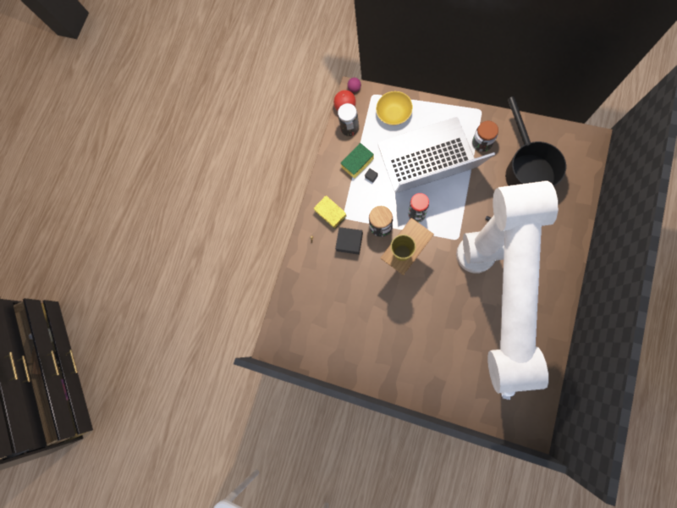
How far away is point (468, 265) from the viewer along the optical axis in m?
1.405

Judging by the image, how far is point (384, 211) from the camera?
138.8 cm

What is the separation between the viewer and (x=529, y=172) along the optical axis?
147.9cm

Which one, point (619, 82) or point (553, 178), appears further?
point (619, 82)

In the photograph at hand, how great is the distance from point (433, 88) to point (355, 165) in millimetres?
711

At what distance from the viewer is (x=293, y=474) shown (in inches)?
82.41

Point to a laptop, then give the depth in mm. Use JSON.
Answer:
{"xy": [428, 155], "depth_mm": 1525}

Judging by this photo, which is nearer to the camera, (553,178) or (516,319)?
(516,319)

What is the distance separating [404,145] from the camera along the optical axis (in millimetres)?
1544

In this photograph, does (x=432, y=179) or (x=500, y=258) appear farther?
(x=432, y=179)

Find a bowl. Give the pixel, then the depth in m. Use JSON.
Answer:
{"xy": [394, 107], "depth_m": 1.589}

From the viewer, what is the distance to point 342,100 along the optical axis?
60.67 inches

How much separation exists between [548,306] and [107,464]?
2.271 metres

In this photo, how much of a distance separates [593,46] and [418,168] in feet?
2.354

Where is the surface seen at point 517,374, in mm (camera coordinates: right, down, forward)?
(399, 269, 940)

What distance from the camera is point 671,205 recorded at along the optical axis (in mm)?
2159

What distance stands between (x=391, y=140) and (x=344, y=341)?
2.447 feet

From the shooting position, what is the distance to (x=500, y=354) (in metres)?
0.972

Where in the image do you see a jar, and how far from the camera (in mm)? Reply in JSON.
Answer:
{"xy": [348, 119], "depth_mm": 1476}

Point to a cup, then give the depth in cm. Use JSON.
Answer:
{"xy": [403, 247], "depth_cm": 131.1}

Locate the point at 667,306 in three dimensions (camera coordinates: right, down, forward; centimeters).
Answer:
(160.9, 25.5, 206.2)
